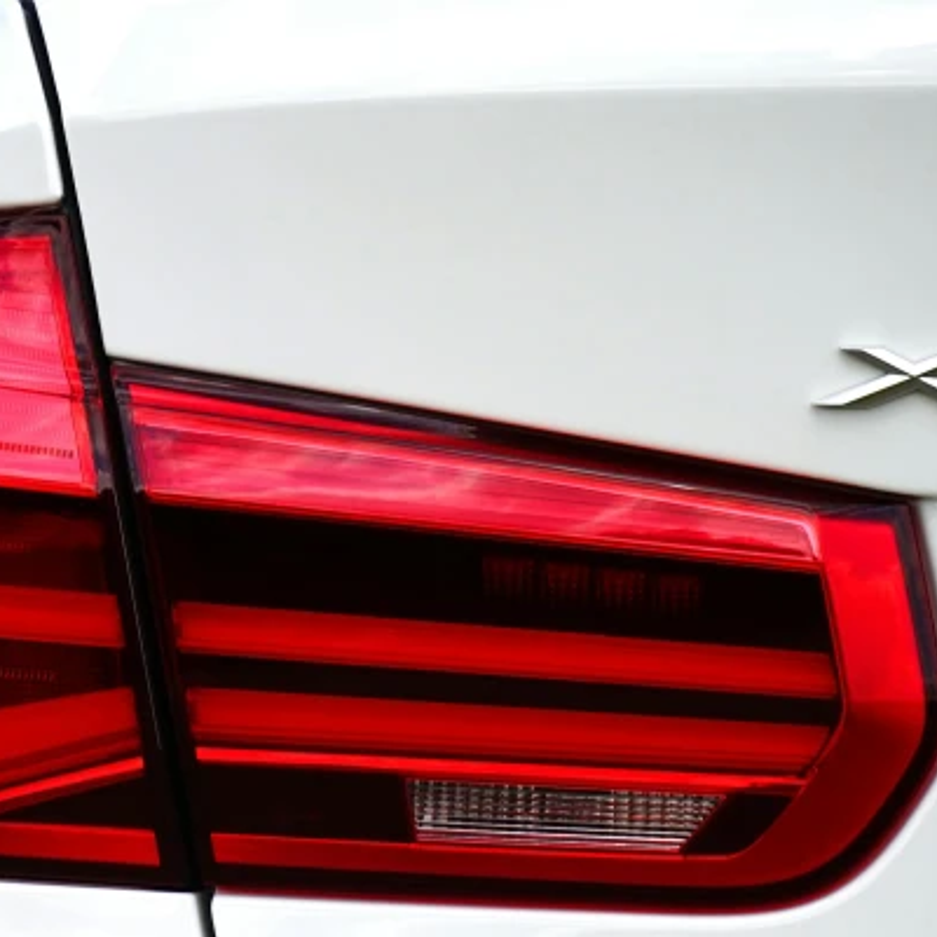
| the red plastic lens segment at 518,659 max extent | 25 cm |
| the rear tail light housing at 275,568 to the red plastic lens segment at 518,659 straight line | 8 cm |
